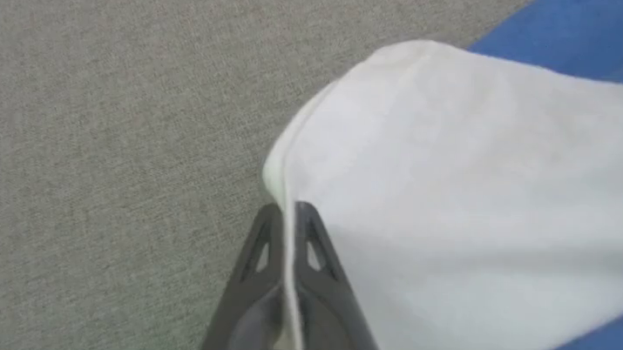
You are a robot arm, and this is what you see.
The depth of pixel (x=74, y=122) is 15.6 cm.
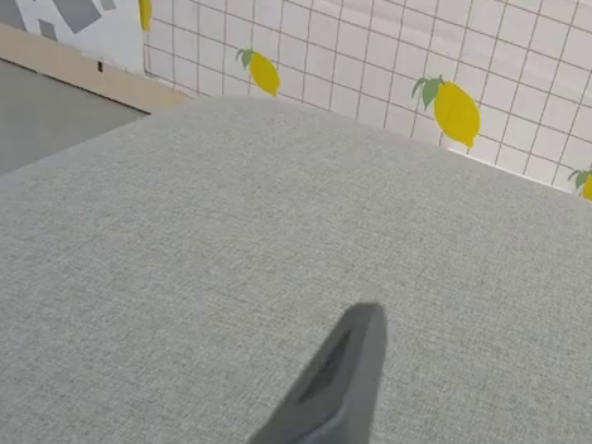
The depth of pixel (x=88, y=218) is 35.5 cm.
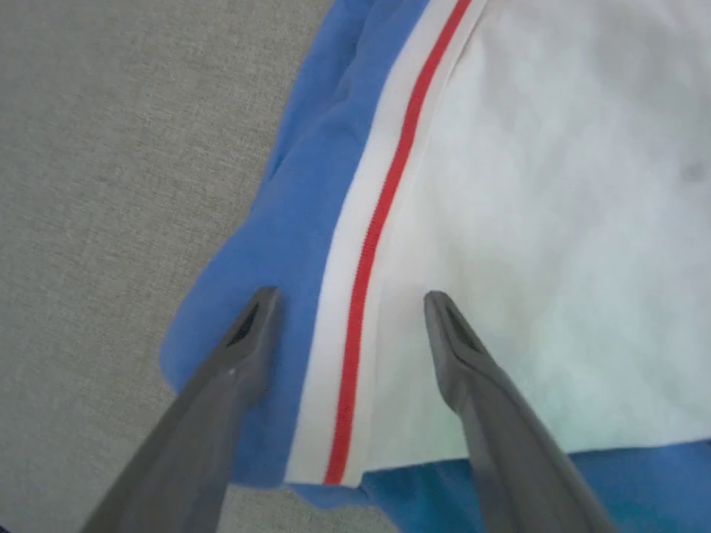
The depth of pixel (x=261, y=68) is 13.5 cm.
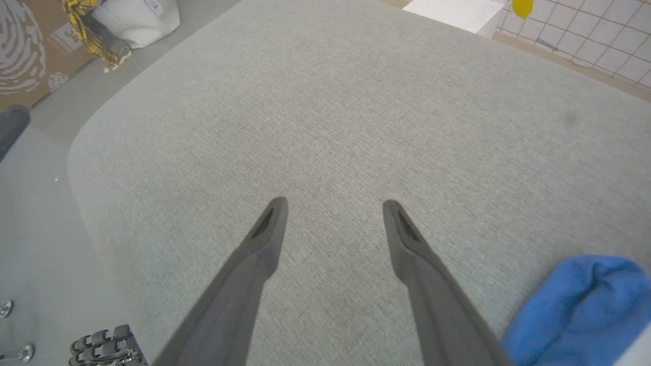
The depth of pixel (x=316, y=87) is 28.1 cm.
